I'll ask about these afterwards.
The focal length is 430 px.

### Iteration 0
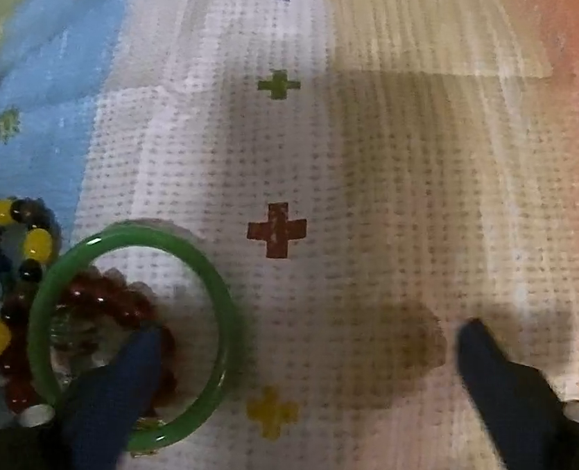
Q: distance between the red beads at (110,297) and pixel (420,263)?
Roughly 10.3 centimeters.
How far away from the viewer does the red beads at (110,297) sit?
It's 13.7 centimeters away.
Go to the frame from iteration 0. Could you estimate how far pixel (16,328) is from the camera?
That's 12.9 centimeters.
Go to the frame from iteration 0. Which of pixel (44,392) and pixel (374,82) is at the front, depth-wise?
Pixel (44,392), by the look of it.

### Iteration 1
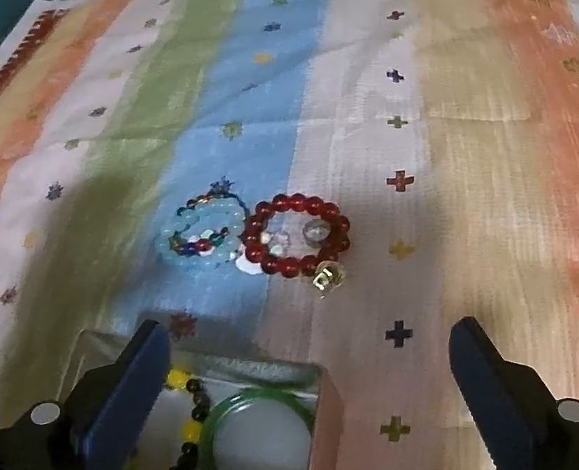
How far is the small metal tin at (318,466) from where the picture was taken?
The depth is 17.1 centimeters.
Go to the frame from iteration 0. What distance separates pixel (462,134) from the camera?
That's 14.0 centimeters.

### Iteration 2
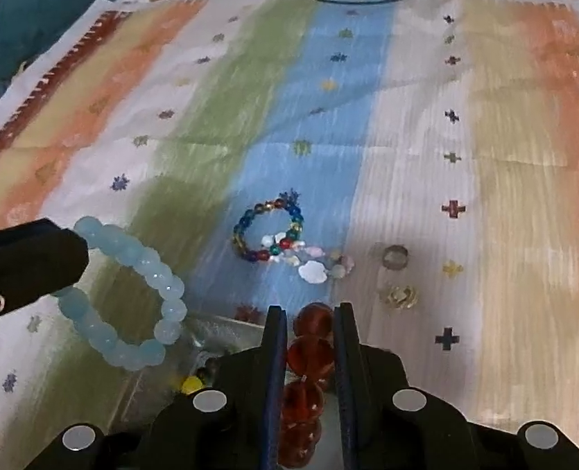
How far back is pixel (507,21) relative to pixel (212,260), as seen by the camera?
15.3 centimeters, approximately.
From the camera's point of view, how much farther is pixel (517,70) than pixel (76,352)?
The gap is 12.3 centimeters.
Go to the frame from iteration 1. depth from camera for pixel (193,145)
I'd say 36.7 centimeters.
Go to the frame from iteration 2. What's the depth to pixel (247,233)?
It's about 35.4 centimeters away.
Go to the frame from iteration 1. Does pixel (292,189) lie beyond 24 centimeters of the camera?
yes
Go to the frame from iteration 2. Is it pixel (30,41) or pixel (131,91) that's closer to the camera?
pixel (131,91)
